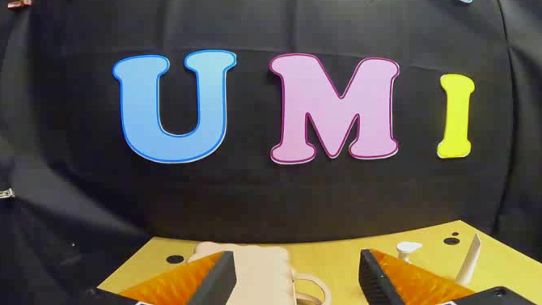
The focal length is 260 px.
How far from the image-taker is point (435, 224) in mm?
743

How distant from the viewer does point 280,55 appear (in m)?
0.625

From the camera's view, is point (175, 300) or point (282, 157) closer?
point (175, 300)

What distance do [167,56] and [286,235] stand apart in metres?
0.664

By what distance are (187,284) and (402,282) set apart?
0.101 metres

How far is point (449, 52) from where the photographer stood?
635mm

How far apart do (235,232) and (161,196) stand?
0.819ft

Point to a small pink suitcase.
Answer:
(255, 304)

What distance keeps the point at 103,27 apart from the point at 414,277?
895 millimetres

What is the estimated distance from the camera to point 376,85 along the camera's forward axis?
64.0cm

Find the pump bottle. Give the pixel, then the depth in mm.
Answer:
(408, 250), 422 mm

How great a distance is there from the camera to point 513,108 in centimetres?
66.4

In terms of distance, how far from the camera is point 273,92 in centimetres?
64.2

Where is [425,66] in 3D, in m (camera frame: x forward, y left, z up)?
(0.640, -0.465, 0.291)

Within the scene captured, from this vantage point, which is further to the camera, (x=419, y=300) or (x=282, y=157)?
(x=282, y=157)

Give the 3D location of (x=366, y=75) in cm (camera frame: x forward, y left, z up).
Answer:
(63.8, -25.5, 23.6)

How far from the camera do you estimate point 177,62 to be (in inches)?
24.05

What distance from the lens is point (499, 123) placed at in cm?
67.2
